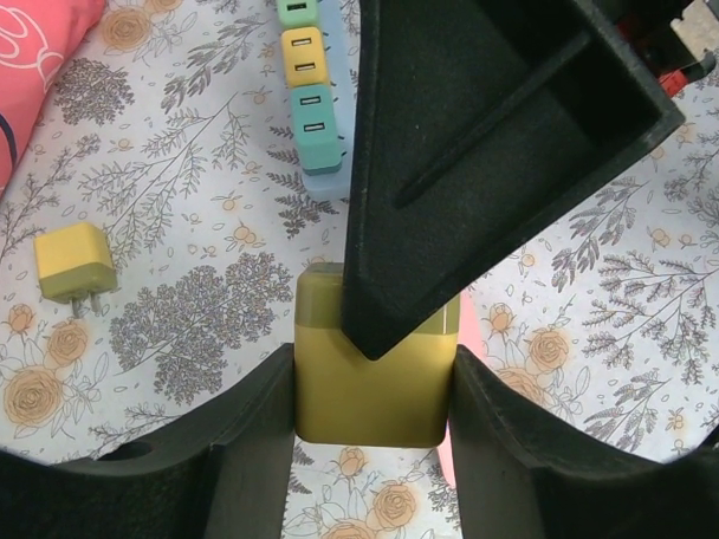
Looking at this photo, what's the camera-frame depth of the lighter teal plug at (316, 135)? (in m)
0.305 m
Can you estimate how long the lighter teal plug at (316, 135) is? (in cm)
5.4 cm
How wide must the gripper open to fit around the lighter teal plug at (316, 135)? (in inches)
1.0 in
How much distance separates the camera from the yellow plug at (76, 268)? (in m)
0.334 m
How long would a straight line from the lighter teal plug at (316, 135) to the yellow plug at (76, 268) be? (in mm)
183 mm
